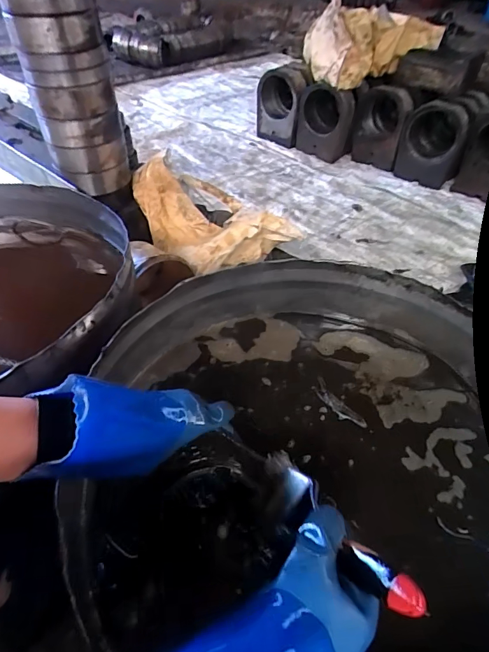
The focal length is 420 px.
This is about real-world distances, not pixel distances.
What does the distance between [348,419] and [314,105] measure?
49.85 inches

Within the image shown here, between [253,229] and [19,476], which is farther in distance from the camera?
[253,229]

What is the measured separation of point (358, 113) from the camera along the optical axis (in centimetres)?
144.4

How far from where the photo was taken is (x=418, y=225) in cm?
130.8

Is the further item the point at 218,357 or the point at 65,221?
the point at 65,221

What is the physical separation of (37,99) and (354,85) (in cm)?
101.3

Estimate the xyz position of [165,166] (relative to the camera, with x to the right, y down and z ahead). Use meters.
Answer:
(-0.191, -0.387, 1.021)

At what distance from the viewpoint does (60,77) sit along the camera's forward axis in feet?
2.698

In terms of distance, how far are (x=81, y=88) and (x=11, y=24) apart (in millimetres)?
146

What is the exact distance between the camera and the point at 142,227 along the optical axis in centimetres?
117.9

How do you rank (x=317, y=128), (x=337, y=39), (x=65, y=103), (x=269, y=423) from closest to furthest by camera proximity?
(x=269, y=423)
(x=65, y=103)
(x=337, y=39)
(x=317, y=128)

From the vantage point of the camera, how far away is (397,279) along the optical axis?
23.92 inches

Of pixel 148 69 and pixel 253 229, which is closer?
pixel 253 229

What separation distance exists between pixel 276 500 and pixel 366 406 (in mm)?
213

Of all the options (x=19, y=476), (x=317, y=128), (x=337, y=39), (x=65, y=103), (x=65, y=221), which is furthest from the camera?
(x=317, y=128)

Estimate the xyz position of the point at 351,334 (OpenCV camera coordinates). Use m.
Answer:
(0.167, 0.013, 0.653)

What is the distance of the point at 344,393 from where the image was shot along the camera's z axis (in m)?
0.585

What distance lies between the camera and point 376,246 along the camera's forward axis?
1236 millimetres

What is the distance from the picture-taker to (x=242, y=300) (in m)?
0.633

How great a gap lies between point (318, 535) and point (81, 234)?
25.52 inches

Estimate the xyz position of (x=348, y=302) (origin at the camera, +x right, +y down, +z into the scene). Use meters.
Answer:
(0.162, -0.037, 0.655)

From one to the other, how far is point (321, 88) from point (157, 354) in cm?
121.3

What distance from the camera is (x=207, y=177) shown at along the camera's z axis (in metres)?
1.444
